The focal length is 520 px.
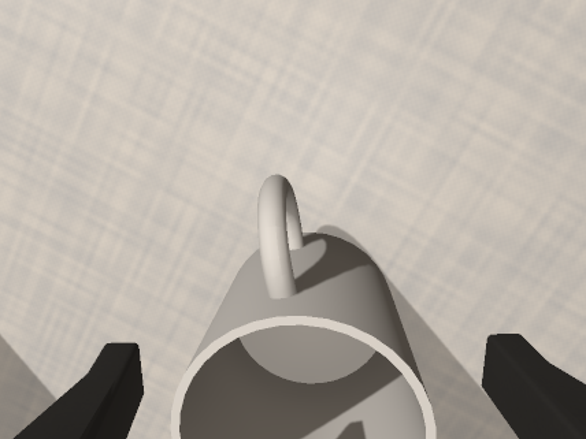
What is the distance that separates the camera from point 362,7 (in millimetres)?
237

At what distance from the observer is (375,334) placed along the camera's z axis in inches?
6.20

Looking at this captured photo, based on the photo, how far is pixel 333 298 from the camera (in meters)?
0.172

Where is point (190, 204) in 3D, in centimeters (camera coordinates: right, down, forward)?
(-5.2, -0.8, 26.0)

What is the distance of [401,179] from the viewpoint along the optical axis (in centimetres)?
25.2

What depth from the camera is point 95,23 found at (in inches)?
9.64

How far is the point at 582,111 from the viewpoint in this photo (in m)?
0.241

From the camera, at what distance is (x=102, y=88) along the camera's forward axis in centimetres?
25.1

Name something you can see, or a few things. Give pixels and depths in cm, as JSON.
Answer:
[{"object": "mug", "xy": [304, 393], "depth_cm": 26.3}]

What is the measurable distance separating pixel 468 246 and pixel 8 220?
237mm

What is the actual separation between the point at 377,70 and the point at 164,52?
0.099 meters

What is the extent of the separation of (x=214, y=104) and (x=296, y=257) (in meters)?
0.088

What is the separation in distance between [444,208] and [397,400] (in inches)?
3.74

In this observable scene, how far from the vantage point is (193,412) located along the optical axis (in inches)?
7.20

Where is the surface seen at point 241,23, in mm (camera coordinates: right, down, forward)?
(-24, -89, 241)
